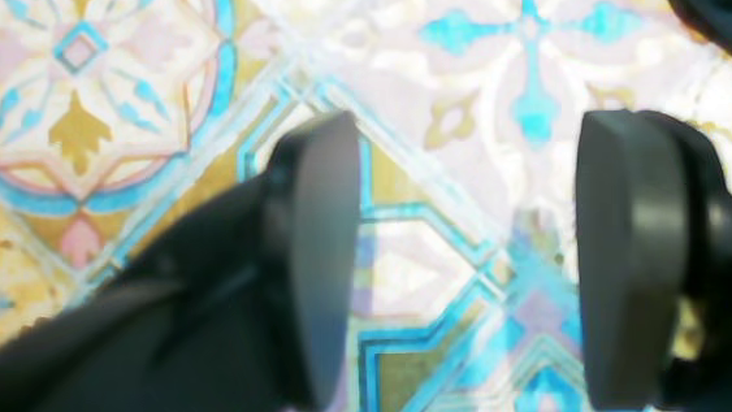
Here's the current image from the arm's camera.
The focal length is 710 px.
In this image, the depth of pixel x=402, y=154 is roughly 191 millimetres.
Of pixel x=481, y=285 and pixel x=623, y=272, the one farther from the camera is pixel x=481, y=285.
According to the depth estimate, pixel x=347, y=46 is 197 millimetres from the camera.
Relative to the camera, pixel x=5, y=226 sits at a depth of 209 millimetres.
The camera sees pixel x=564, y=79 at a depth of 184 millimetres.
